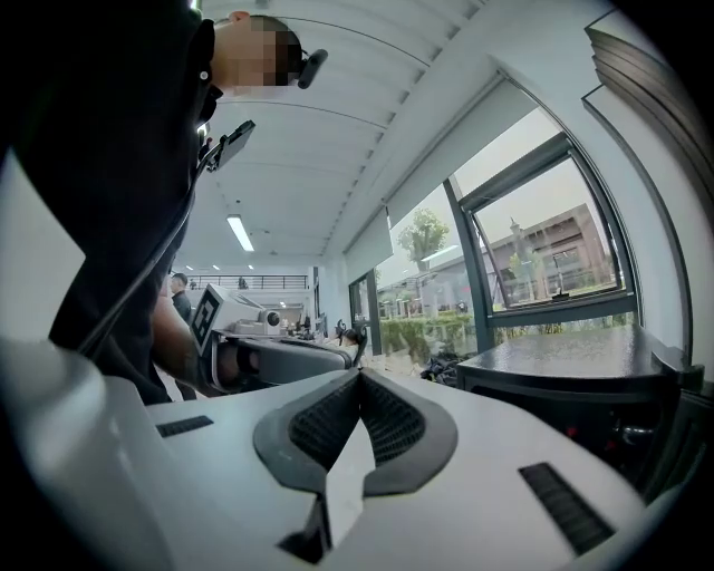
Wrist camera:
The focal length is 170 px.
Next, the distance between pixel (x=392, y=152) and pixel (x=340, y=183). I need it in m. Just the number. 0.81
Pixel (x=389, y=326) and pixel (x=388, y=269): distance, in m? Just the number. 0.70
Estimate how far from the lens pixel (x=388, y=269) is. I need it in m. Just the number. 2.03
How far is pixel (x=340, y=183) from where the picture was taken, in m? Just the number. 1.89
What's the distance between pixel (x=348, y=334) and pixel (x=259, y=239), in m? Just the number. 2.46
